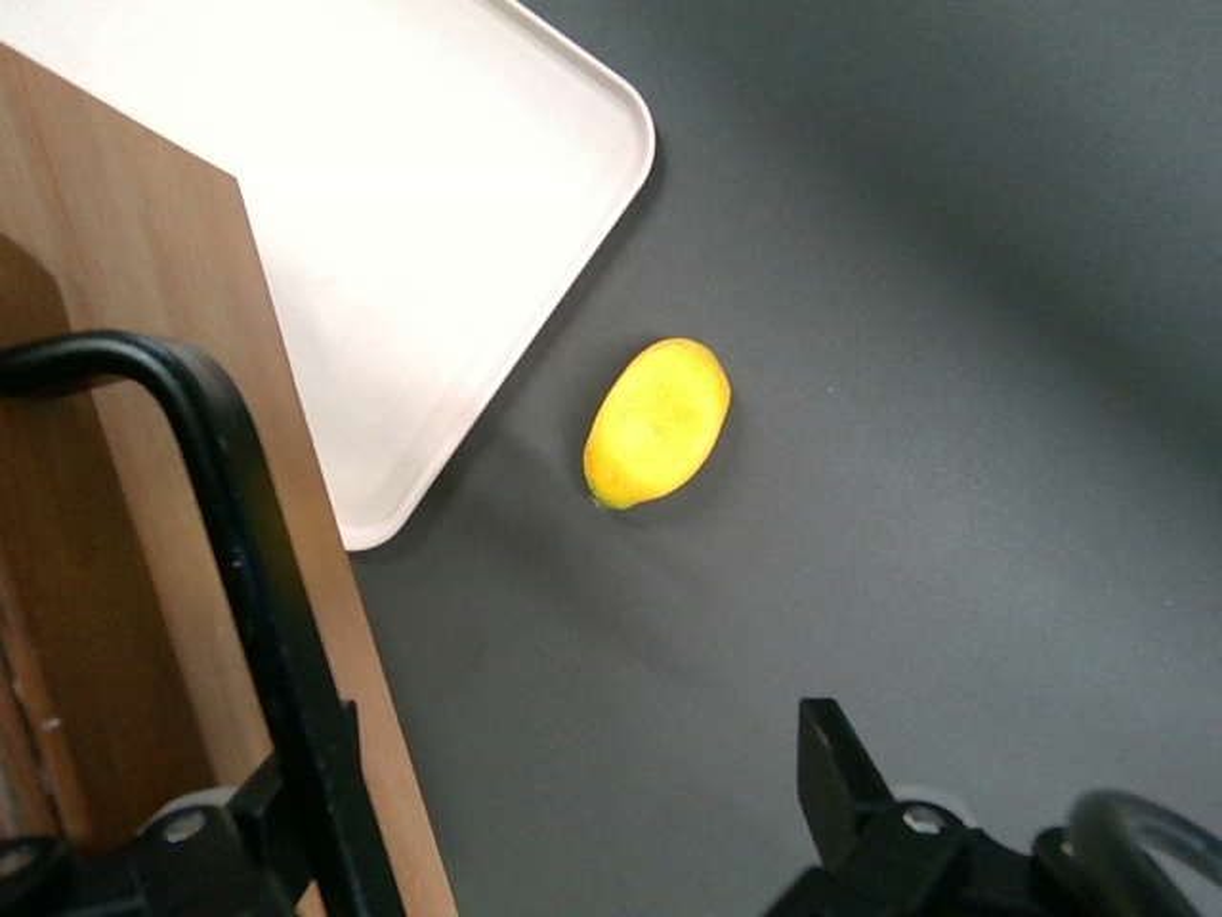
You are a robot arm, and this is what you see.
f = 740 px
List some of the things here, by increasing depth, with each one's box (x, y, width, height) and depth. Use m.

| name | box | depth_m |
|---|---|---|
| yellow lemon | [584, 338, 147, 172] | 0.329 |
| white tray | [0, 0, 655, 550] | 0.361 |

